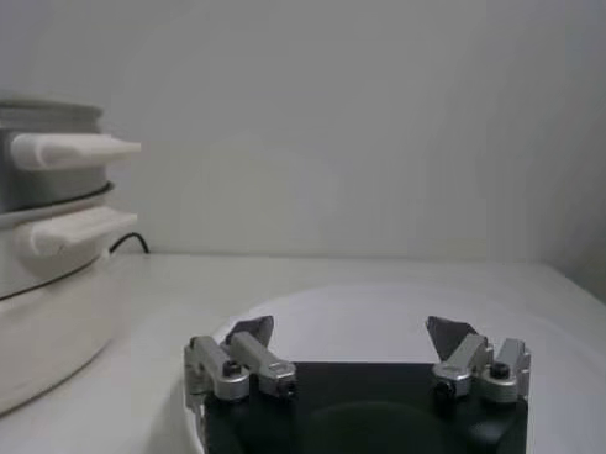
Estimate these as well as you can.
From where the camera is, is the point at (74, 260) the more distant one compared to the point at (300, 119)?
nope
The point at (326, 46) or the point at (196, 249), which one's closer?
the point at (326, 46)
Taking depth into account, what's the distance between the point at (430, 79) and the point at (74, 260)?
486 mm
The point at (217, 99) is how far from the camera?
615 mm
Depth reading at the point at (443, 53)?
548 mm
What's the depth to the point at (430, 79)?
559 mm
